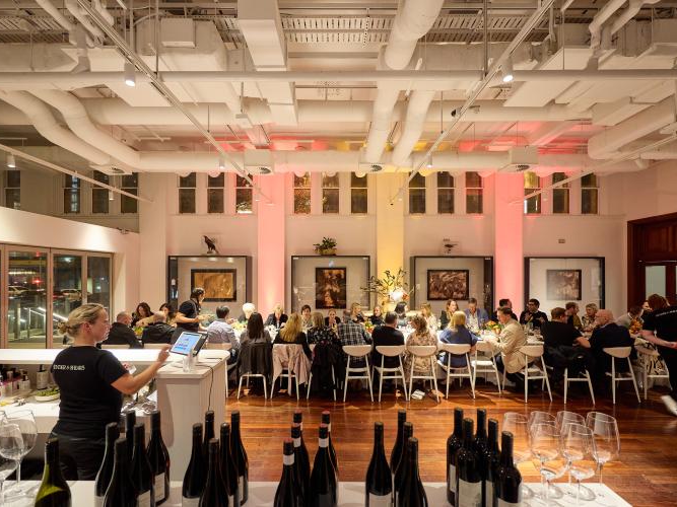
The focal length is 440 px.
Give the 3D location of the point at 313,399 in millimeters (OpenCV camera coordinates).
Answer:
(-351, 2008, 6010)

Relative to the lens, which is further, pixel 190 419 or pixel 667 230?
pixel 667 230

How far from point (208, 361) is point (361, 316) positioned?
16.9ft

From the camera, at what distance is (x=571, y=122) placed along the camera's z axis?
7.37 metres

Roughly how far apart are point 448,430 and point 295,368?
7.02 ft

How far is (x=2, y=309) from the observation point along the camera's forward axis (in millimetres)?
6481

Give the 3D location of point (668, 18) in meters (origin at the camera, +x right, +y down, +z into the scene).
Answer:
(3.31, -2.36, 4.40)

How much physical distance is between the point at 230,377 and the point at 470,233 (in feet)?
22.4

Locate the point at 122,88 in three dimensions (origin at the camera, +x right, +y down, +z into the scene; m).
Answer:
(-2.44, -1.86, 4.90)

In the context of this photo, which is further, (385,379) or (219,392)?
(385,379)

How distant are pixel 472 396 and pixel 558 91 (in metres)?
4.08

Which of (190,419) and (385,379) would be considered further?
(385,379)

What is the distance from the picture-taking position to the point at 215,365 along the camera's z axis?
128 inches

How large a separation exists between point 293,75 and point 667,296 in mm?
9346

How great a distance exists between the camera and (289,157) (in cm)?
802

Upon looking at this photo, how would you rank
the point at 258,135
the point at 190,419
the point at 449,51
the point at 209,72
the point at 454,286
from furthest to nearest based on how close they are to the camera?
the point at 454,286, the point at 258,135, the point at 449,51, the point at 209,72, the point at 190,419

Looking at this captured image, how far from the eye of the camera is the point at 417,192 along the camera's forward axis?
35.5 ft

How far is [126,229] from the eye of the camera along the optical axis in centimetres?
1054

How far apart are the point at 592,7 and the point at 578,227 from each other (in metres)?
7.18

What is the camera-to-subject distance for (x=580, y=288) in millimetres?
10661

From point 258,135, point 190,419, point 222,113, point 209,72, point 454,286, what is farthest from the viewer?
point 454,286

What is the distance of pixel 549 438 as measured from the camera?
4.60 ft

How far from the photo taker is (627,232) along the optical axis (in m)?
10.4
